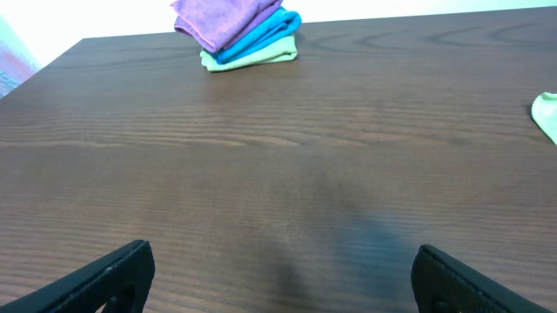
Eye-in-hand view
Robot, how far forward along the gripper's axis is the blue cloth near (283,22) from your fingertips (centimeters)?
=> The blue cloth near (283,22): 41.9 centimeters.
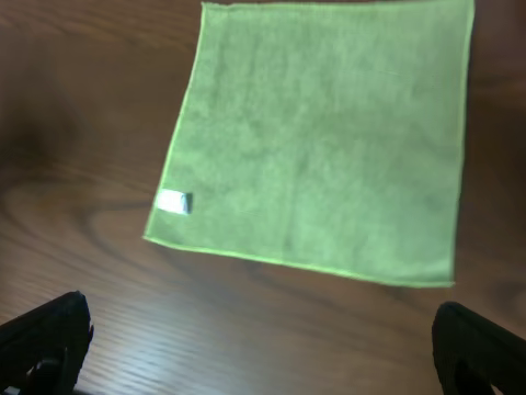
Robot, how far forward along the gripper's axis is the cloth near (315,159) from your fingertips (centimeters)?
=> The cloth near (315,159): 28.4 centimeters.
